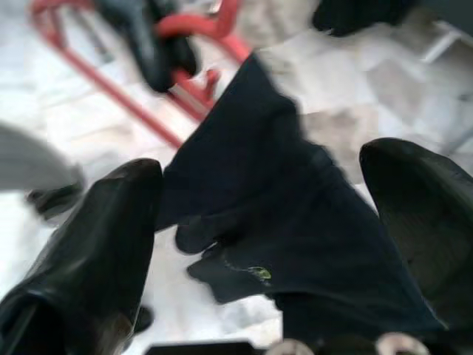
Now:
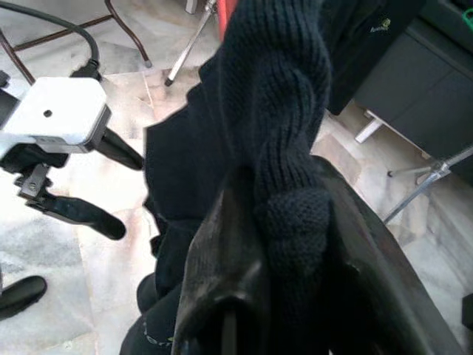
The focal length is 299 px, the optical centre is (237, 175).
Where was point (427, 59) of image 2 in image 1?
out of view
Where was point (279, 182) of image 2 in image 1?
moved
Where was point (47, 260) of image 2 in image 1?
hidden
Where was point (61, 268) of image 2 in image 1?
hidden
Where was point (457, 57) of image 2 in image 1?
out of view
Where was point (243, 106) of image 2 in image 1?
moved
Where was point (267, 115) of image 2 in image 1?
moved
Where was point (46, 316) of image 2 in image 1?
hidden
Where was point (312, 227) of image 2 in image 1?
on the gripper
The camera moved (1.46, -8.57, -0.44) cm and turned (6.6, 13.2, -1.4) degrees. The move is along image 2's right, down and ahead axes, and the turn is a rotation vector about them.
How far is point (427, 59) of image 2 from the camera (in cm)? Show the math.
In image 1: out of view, so can't triangulate
Depth ~ 100.5 cm
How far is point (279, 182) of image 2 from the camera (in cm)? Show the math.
In image 1: it moved, so can't triangulate
Depth ~ 6.0 cm
